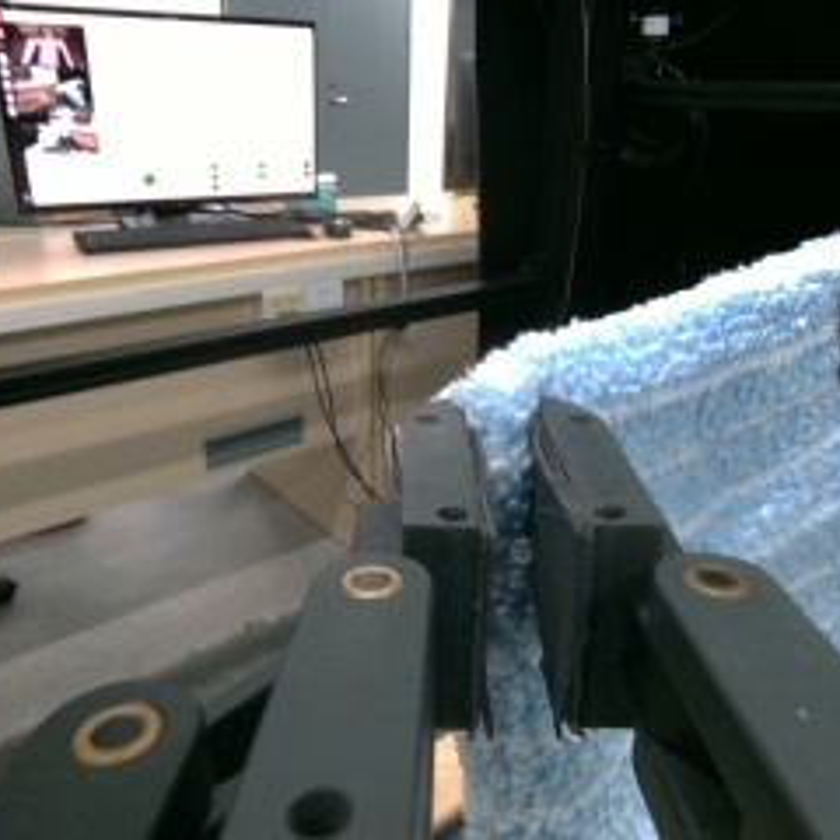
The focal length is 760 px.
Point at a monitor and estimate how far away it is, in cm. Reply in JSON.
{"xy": [155, 103], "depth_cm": 147.4}
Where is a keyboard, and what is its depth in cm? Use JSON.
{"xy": [183, 236], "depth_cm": 143.9}
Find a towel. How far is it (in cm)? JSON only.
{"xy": [799, 470], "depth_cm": 16.7}
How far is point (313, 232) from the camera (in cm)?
153.5
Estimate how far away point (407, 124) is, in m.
5.022
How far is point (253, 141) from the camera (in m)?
1.600
